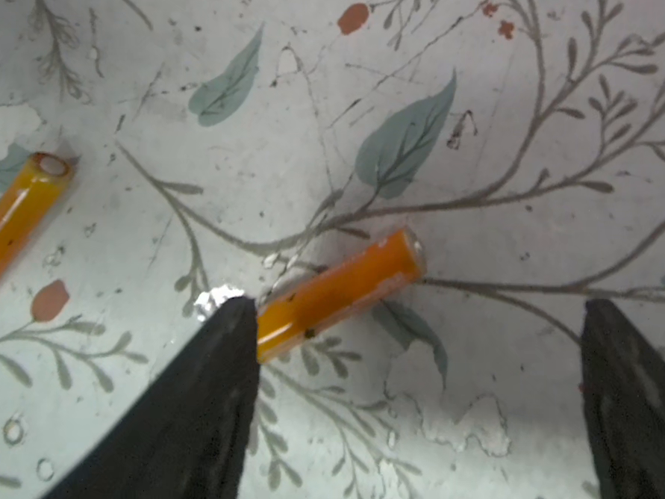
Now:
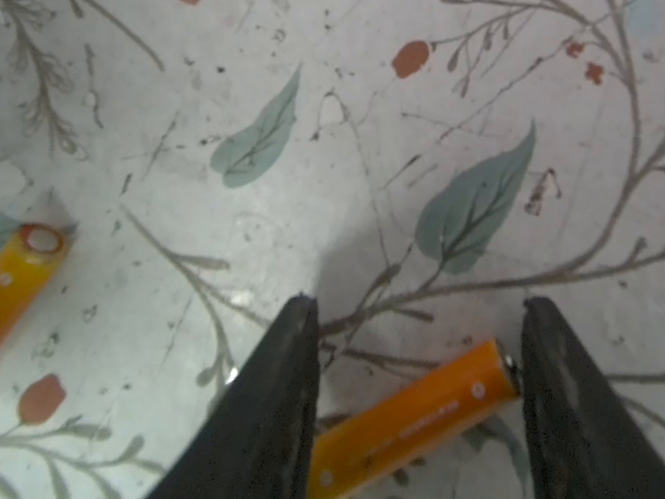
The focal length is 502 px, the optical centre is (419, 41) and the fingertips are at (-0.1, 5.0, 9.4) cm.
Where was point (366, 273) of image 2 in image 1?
[314, 197]
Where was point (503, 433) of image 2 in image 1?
[427, 334]
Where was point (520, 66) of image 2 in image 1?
[444, 24]
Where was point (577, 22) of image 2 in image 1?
out of view
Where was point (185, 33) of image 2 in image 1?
out of view
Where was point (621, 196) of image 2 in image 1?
[528, 133]
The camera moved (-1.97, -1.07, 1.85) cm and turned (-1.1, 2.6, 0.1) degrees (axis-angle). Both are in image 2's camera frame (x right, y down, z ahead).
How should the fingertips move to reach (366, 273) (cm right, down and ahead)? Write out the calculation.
Same point in image 1: (314, 197)
Lens distortion: small
With the camera's turn undone = (314, 197) rotated by (1.1, -2.6, -0.1) degrees = (291, 188)
Parallax in y = 188 − 273 = -85 px
Pixels from centre = 188 − 41 = 147 px
Depth = (focal length × move down − pixels from centre × move ahead) / parallax = (502 × (-1.07) − 147 × 1.85) / (-85) = (-537.14 − 271.95) / (-85) = -809.09 / (-85) = 9.5 cm
Right of the camera ≈ -1.0 cm
Down from the camera ≈ 4.1 cm
Offset = (right, down, depth) − fingertips = (-1.0, 4.1, 9.5) − (-0.1, 5.0, 9.4) = (-0.9, -0.9, 0.1) cm
Between the fingers? maybe
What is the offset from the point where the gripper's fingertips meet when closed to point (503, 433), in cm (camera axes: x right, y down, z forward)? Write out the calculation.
Same point in image 1: (427, 334)
Lens distortion: small
With the camera's turn undone = (427, 334) rotated by (1.1, -2.6, -0.1) degrees = (405, 321)
Parallax in y = 321 − 433 = -112 px
Pixels from centre = 321 − 41 = 280 px
Depth = (focal length × move down − pixels from centre × move ahead) / parallax = (502 × (-1.07) − 280 × 1.85) / (-112) = (-537.14 − 518) / (-112) = -1055.14 / (-112) = 9.4 cm
Right of the camera ≈ 1.6 cm
Down from the camera ≈ 6.9 cm
Offset = (right, down, depth) − fingertips = (1.6, 6.9, 9.4) − (-0.1, 5.0, 9.4) = (1.7, 1.9, 0.0) cm
Between the fingers? maybe
